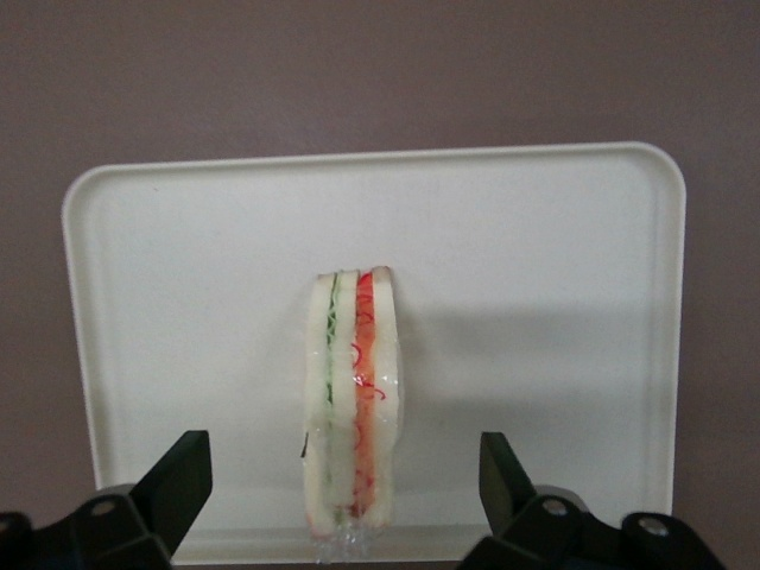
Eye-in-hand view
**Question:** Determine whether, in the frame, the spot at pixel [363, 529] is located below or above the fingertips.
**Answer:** The spot at pixel [363, 529] appears below the fingertips in the frame.

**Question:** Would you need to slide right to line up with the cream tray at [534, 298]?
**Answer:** Yes.

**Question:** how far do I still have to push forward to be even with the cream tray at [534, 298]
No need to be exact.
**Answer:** 0.13 m from the fingertips.

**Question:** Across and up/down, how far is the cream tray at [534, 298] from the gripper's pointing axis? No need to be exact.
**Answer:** It's 0.11 m right and 0.03 m up in the gripper's frame.

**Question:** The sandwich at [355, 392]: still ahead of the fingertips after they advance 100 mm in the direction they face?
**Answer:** No.

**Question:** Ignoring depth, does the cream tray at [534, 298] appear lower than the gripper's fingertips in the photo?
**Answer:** No.

